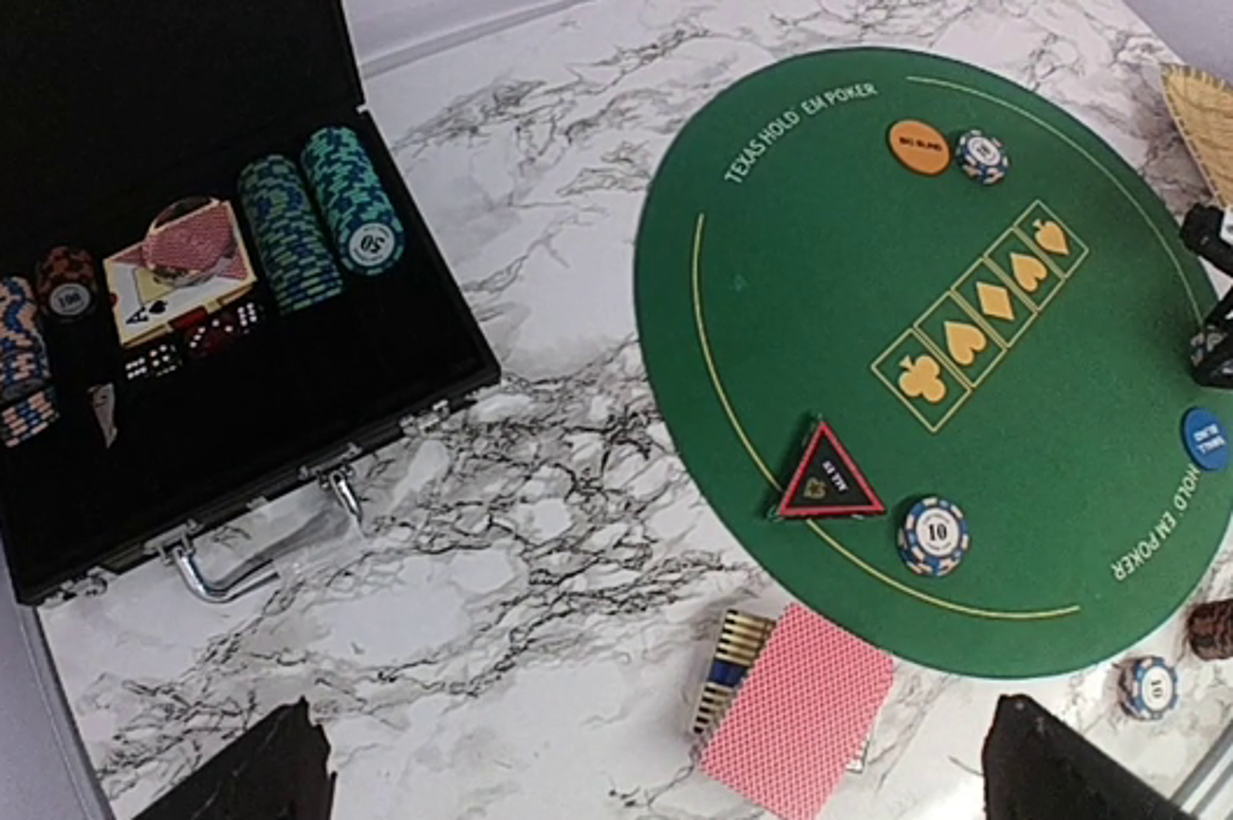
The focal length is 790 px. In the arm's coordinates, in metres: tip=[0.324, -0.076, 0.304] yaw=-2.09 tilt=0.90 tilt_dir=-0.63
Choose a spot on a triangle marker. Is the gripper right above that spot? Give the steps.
Triangle marker: at (826, 485)
Where the gripper would land: (571, 721)
Offset right in the picture ≈ 0.135 m
Offset up in the picture ≈ 0.122 m
Picture right, in the arm's axes = (cos(yaw), sin(yaw)) = (cos(-2.09), sin(-2.09)) = (-0.496, -0.868)
Picture up, in the arm's axes = (-sin(yaw), cos(yaw)) = (0.868, -0.496)
Move = offset right × picture right + offset up × picture up = 0.135 × (-0.496, -0.868) + 0.122 × (0.868, -0.496) = (0.039, -0.178) m
Goal = tip + move = (0.324, -0.076) + (0.039, -0.178) = (0.363, -0.254) m
Length of the move = √(0.039² + (-0.178)²) = 0.182 m
Lined up (within 0.02 m)? 0.182 ≥ 0.02, so no
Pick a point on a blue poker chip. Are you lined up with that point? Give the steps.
Blue poker chip: at (935, 529)
Where the gripper would land: (571, 721)
Offset right in the picture ≈ 0.199 m
Offset up in the picture ≈ 0.097 m
Picture right, in the arm's axes = (cos(yaw), sin(yaw)) = (cos(-2.09), sin(-2.09)) = (-0.496, -0.868)
Picture up, in the arm's axes = (-sin(yaw), cos(yaw)) = (0.868, -0.496)
Move = offset right × picture right + offset up × picture up = 0.199 × (-0.496, -0.868) + 0.097 × (0.868, -0.496) = (-0.015, -0.221) m
Goal = tip + move = (0.324, -0.076) + (-0.015, -0.221) = (0.309, -0.297) m
Length of the move = √((-0.015)² + (-0.221)²) = 0.222 m
Lined up (within 0.02 m)? 0.222 ≥ 0.02, so no
